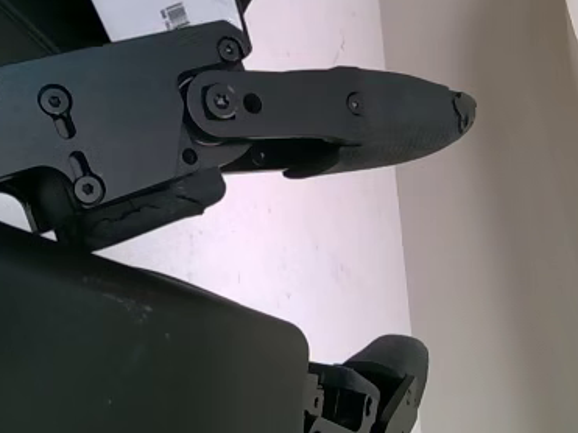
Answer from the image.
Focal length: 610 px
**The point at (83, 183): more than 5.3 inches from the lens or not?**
No.

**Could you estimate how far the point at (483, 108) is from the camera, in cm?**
64.2 centimeters.

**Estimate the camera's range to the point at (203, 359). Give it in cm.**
7.7 centimeters.

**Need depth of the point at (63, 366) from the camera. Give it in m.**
0.063 meters.

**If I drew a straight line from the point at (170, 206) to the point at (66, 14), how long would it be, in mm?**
117 millimeters.

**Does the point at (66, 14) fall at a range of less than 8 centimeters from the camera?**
No.

